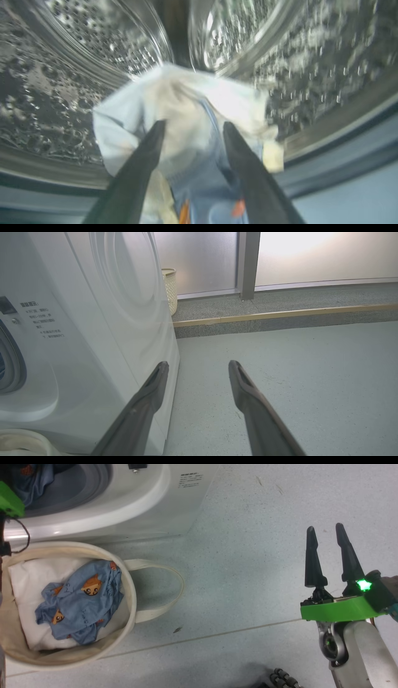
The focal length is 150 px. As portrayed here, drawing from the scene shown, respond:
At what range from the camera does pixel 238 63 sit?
1.132 ft
